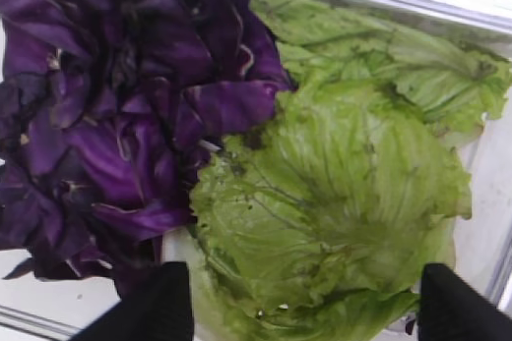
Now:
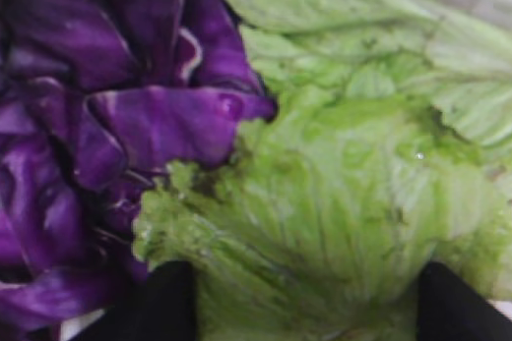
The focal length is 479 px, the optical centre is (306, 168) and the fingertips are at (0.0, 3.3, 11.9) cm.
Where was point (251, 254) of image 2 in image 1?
[281, 195]
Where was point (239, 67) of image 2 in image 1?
[276, 67]
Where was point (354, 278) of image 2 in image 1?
[349, 196]
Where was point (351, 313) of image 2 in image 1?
[350, 225]
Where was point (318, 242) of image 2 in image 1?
[324, 166]
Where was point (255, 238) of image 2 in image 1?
[285, 172]
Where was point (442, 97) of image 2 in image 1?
[402, 80]
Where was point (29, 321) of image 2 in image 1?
[142, 233]
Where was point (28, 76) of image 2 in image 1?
[150, 76]
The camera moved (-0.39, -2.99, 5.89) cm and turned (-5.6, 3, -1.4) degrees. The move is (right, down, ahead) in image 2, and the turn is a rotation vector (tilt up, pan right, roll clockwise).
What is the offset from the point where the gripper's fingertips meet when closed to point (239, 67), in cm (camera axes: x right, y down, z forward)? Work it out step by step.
Match in image 1: (276, 67)
Lens distortion: small
Corrected for the turn = (276, 67) rotated by (5.6, -3, 1.4) degrees = (253, 15)
Parallax in y = 15 - 67 = -52 px
Pixels from centre = 15 - 168 = -153 px
Depth = (focal length × move down - pixels from centre × move ahead) / parallax = (479 × (-2.99) - (-153) × 5.89) / (-52) = (-1432.21 - (-901.17)) / (-52) = -531.04 / (-52) = 10.2 cm
Right of the camera = (x - centre x) × depth / focal length = (239 - 306) × 10.2 / 479 = -1.4 cm
Down from the camera = (y - centre y) × depth / focal length = (67 - 168) × 10.2 / 479 = -2.2 cm
From the fingertips = (right, down, depth) - fingertips = (-1.4, -2.2, 10.2) - (0.0, 3.3, 11.9) = (-1.4, -5.5, -1.7) cm
Is that point where the fingertips would close? no
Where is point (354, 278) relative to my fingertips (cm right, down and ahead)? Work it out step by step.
Match in image 1: (349, 196)
Lens distortion: small
Corrected for the turn = (349, 196) rotated by (5.6, -3, 1.4) degrees = (324, 150)
Parallax in y = 150 - 278 = -128 px
Pixels from centre = 150 - 168 = -18 px
Depth = (focal length × move down - pixels from centre × move ahead) / parallax = (479 × (-2.99) - (-18) × 5.89) / (-128) = (-1432.21 - (-106.02)) / (-128) = -1326.19 / (-128) = 10.4 cm
Right of the camera = (x - centre x) × depth / focal length = (354 - 306) × 10.4 / 479 = 1.0 cm
Down from the camera = (y - centre y) × depth / focal length = (278 - 168) × 10.4 / 479 = 2.4 cm
From the fingertips = (right, down, depth) - fingertips = (1.0, 2.4, 10.4) - (0.0, 3.3, 11.9) = (1.0, -0.9, -1.5) cm
Is that point where the fingertips would close? maybe
